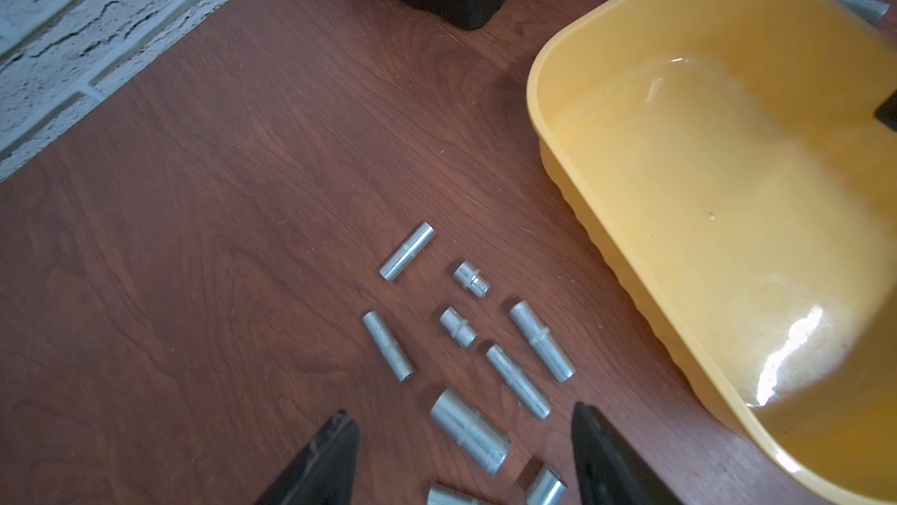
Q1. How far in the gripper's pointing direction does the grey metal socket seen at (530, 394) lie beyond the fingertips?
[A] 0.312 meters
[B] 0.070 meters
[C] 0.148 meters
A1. [B]

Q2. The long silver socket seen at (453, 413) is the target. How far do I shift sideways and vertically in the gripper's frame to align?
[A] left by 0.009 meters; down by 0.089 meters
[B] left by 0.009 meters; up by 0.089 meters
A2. [A]

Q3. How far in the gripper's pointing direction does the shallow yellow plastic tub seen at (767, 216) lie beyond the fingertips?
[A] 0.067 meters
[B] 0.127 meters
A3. [B]

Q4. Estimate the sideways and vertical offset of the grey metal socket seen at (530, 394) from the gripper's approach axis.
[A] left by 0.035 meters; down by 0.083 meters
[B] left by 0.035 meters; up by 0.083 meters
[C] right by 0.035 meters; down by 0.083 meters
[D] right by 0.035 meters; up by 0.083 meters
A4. [C]

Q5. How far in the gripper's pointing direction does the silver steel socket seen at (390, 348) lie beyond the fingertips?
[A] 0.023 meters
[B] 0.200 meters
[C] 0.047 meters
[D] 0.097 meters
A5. [D]

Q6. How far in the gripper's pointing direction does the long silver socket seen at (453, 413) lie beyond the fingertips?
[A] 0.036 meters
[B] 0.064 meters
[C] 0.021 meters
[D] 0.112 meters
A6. [B]

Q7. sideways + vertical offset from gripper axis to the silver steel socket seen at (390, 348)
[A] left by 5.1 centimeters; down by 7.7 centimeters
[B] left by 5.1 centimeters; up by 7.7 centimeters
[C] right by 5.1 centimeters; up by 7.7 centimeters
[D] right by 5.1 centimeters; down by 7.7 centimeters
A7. [A]

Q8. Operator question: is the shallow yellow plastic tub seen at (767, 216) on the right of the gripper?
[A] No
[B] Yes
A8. [B]

